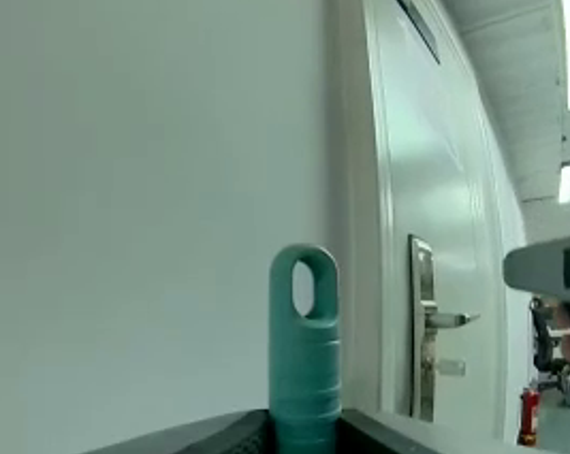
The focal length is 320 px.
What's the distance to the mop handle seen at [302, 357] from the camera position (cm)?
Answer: approximately 8.9 cm
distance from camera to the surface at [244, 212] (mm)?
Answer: approximately 235 mm
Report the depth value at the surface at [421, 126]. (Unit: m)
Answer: approximately 0.621 m
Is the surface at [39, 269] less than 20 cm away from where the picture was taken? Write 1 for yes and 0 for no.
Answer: 1
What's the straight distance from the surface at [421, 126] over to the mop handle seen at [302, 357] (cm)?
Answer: approximately 64.8 cm
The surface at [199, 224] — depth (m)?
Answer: approximately 0.205 m
